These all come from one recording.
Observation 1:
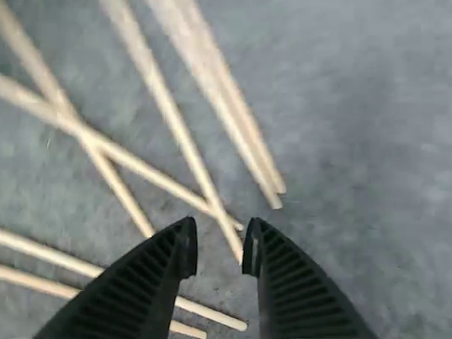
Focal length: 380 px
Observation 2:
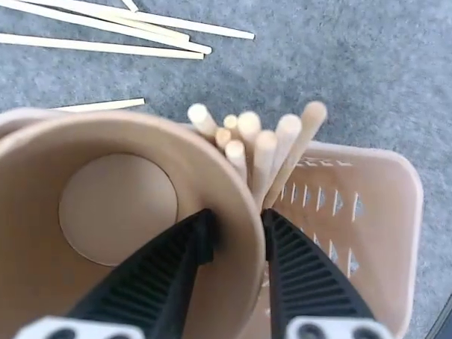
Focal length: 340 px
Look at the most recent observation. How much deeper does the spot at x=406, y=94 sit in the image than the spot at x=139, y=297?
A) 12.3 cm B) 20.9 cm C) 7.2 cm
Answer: B
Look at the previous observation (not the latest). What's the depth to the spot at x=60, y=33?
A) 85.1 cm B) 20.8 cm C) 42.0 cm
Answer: B
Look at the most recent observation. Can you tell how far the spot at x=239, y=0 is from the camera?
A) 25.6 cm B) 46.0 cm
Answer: A
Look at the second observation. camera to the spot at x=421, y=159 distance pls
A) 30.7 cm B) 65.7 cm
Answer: A
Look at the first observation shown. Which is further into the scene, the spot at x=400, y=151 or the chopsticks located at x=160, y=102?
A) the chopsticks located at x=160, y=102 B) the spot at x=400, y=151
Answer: B
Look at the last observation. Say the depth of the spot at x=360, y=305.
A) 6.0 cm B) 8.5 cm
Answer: B
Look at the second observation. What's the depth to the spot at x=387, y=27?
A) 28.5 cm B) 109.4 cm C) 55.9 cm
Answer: A
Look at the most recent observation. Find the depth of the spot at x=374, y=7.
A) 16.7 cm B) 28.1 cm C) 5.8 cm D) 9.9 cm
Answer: B
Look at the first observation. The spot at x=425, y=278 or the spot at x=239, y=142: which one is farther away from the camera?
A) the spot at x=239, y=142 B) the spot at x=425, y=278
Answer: B
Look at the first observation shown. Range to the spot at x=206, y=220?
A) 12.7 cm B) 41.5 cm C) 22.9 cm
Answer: C
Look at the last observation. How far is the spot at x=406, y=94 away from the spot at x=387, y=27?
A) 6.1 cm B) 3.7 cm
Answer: A
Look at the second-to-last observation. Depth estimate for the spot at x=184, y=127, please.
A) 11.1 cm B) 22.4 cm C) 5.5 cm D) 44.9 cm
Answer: B
